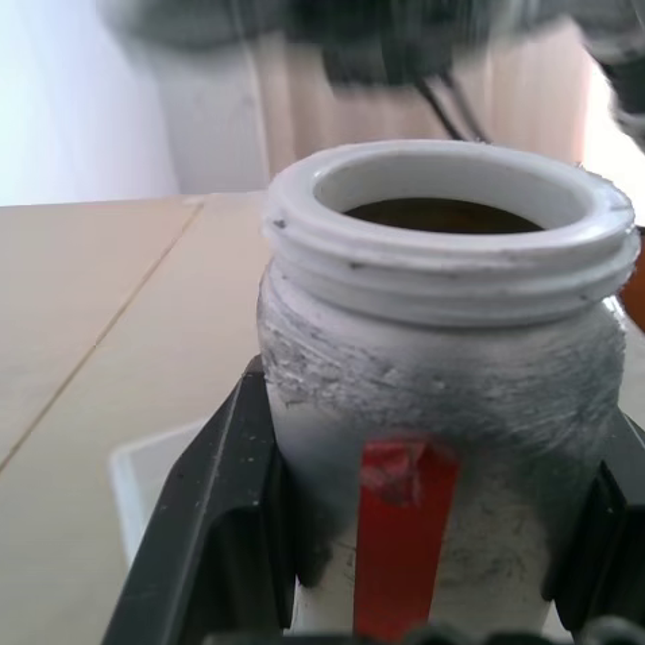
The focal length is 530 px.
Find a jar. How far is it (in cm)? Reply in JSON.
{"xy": [472, 344], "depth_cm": 5.2}
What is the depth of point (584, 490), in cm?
6.3
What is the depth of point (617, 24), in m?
0.231
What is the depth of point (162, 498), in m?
0.060
